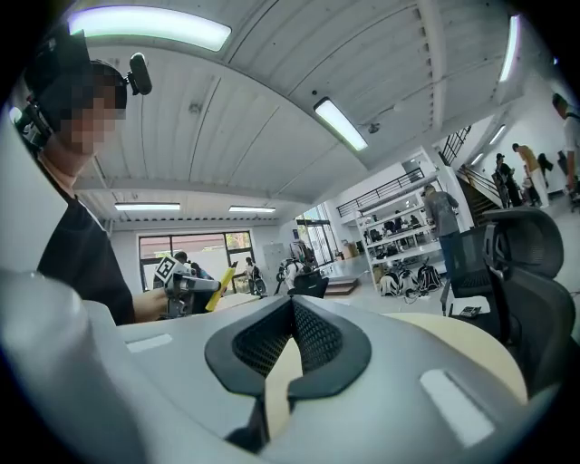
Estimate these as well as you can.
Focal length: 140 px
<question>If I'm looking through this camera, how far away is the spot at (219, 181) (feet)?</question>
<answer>Roughly 7.8 ft</answer>
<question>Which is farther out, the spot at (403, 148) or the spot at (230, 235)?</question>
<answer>The spot at (230, 235)</answer>
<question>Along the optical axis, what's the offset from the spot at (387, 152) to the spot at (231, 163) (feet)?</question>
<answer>Roughly -1.9 ft</answer>
